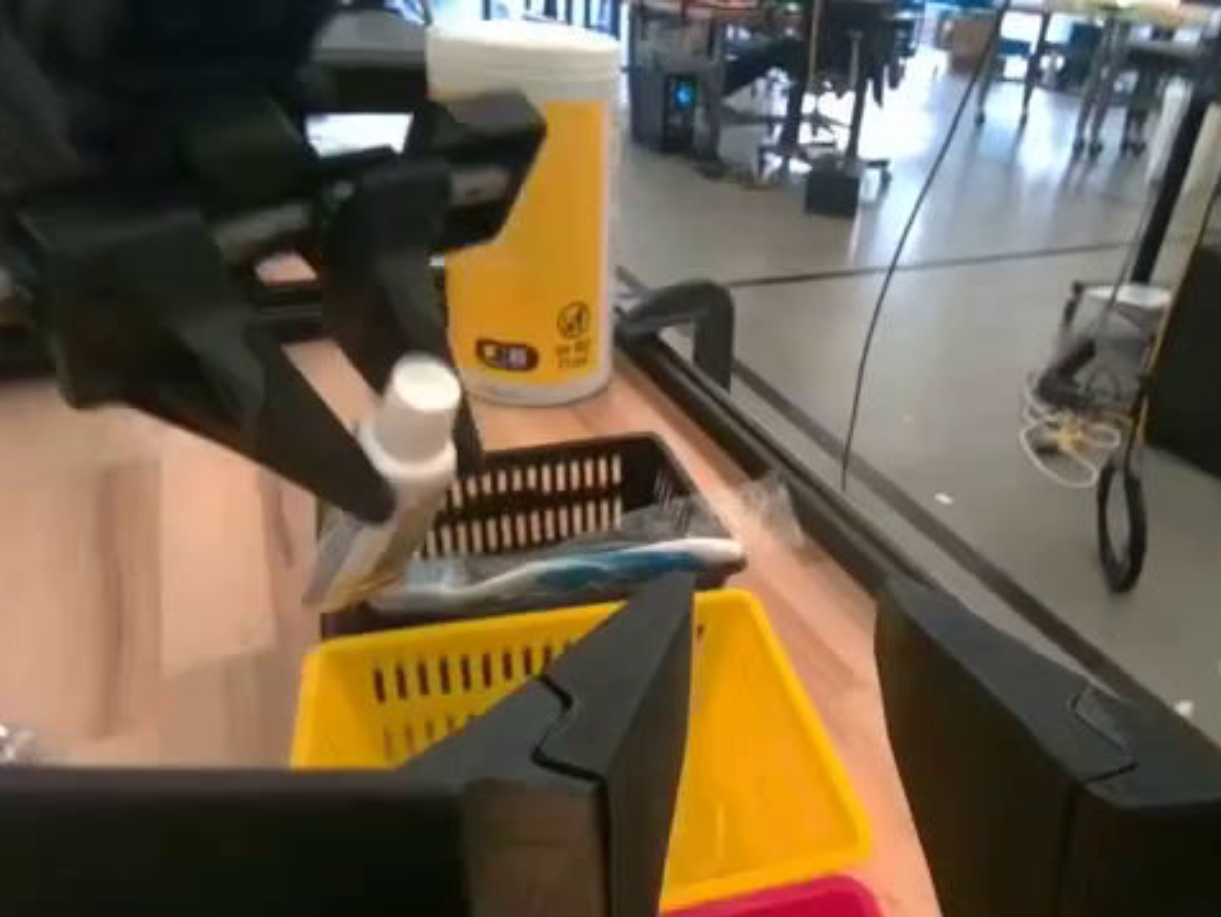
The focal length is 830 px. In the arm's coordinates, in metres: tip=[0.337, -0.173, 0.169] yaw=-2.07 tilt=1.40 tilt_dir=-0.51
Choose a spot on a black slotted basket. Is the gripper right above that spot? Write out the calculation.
Black slotted basket: at (540, 494)
Spot straight below the gripper: below the image
Error right in the image ≈ -0.090 m
Error up in the image ≈ 0.252 m
Image right, in the arm's axes = (cos(yaw), sin(yaw)) = (cos(-2.07), sin(-2.07)) = (-0.479, -0.878)
Image up, in the arm's axes = (-sin(yaw), cos(yaw)) = (0.878, -0.479)
Move = error right × image right + error up × image up = -0.090 × (-0.479, -0.878) + 0.252 × (0.878, -0.479) = (0.264, -0.042) m
New position = tip + move = (0.337, -0.173) + (0.264, -0.042) = (0.601, -0.215) m
Distance to move = √(0.264² + (-0.042)²) = 0.267 m
Lined up (within 0.02 m)? 0.267 ≥ 0.02, so no
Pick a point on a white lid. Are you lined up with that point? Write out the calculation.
White lid: at (530, 49)
Spot straight below the gripper: below the image
Error right in the image ≈ -0.119 m
Error up in the image ≈ 0.396 m
Image right, in the arm's axes = (cos(yaw), sin(yaw)) = (cos(-2.07), sin(-2.07)) = (-0.479, -0.878)
Image up, in the arm's axes = (-sin(yaw), cos(yaw)) = (0.878, -0.479)
Move = error right × image right + error up × image up = -0.119 × (-0.479, -0.878) + 0.396 × (0.878, -0.479) = (0.405, -0.085) m
New position = tip + move = (0.337, -0.173) + (0.405, -0.085) = (0.742, -0.258) m
Distance to move = √(0.405² + (-0.085)²) = 0.414 m
Lined up (within 0.02 m)? 0.414 ≥ 0.02, so no
